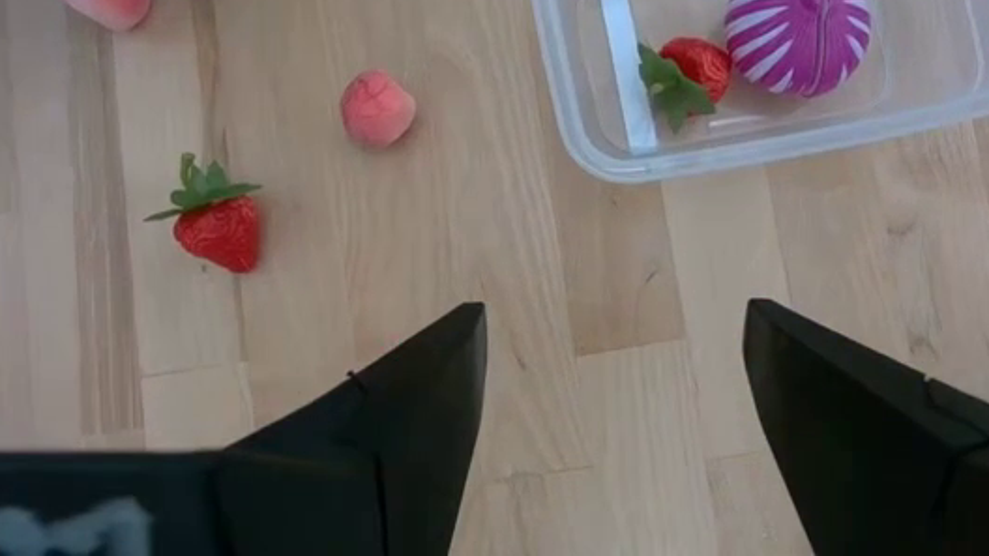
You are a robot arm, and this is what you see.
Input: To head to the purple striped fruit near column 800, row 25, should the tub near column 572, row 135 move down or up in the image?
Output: Up
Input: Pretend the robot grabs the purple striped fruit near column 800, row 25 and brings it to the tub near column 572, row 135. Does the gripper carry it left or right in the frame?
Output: Left
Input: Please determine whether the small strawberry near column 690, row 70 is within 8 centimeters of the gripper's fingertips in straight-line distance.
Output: No
